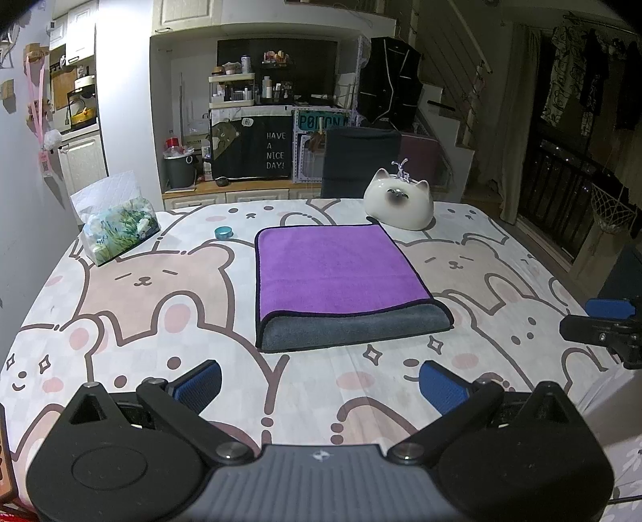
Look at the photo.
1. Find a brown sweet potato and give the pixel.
I'd need a view that shows the brown sweet potato, and this one doesn't.
